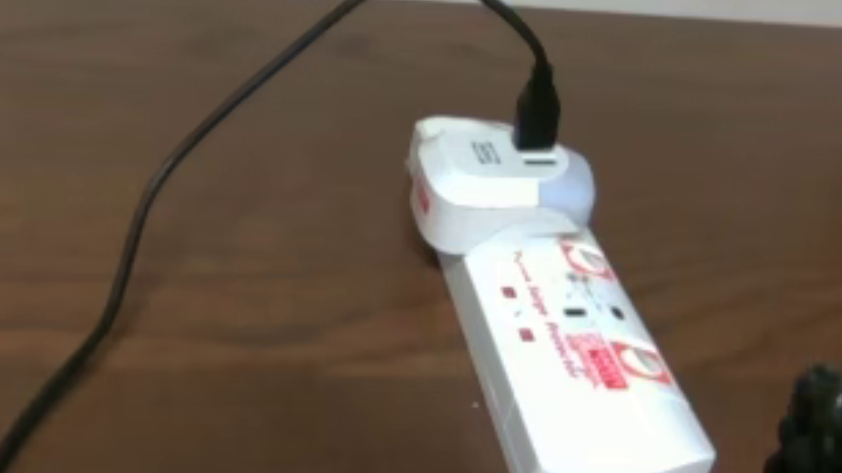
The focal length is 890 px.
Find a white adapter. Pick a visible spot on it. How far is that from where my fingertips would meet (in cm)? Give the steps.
Where the fingertips would meet: pixel (315, 464), depth ~ 9.5 cm
White adapter: pixel (602, 433), depth ~ 27.8 cm
Ahead = object depth - fingertip depth = 27.8 - 9.5 = 18.3 cm
Right of the fingertips ~ 9.0 cm
Down from the fingertips ~ 5.8 cm
Distance = sqrt(ahead**2 + right**2 + down**2) = sqrt(18.3**2 + 9.0**2 + 5.8**2) = 21.2 cm
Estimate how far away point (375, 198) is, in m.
0.419
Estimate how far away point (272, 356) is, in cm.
32.7
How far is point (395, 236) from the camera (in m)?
0.396
